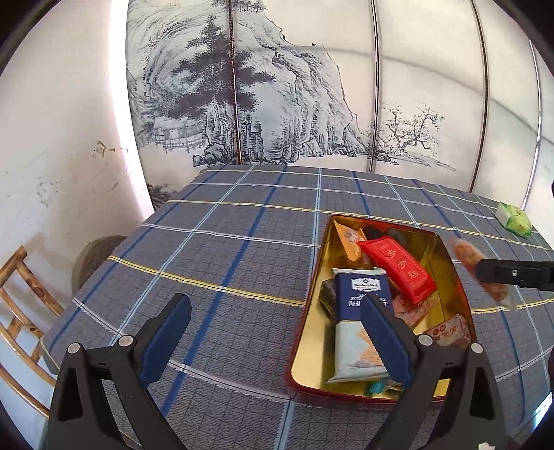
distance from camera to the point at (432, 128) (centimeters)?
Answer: 55.5 centimeters
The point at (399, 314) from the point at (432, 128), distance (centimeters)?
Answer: 75.5 centimeters
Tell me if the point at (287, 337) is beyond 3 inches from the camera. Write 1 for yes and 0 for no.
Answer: 1
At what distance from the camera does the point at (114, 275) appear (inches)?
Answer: 10.4 inches
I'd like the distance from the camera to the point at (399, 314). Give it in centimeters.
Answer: 18.5 centimeters
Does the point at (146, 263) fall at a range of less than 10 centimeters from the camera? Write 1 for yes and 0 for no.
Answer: 0
